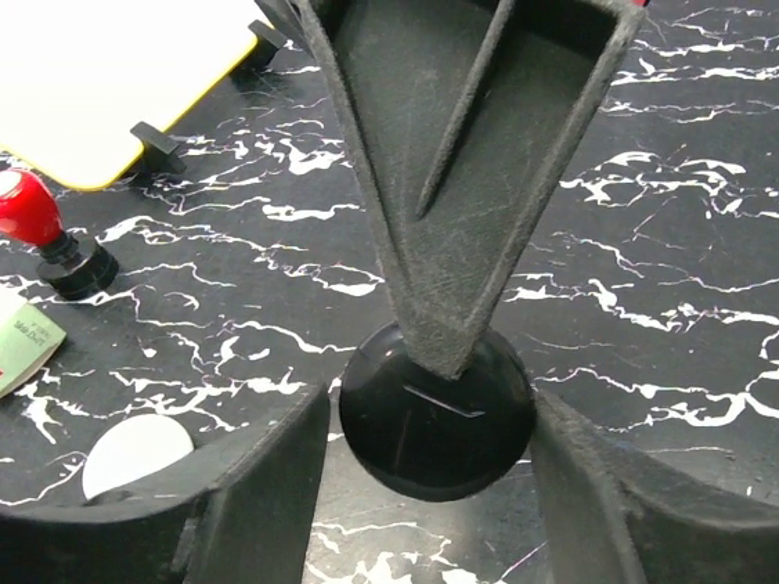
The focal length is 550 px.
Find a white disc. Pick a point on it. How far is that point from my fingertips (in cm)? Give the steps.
Where the fingertips would meet: at (426, 404), depth ≈ 14.9 cm
White disc: at (145, 443), depth ≈ 25.4 cm
Ahead = object depth - fingertip depth = 25.4 - 14.9 = 10.5 cm
Right of the fingertips ≈ -13.3 cm
Down from the fingertips ≈ 3.2 cm
Straight-line distance = √(ahead² + right² + down²) = √(10.5² + (-13.3)² + 3.2²) = 17.2 cm
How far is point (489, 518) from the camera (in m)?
0.229
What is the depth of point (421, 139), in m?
0.114
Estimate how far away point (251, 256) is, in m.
0.341
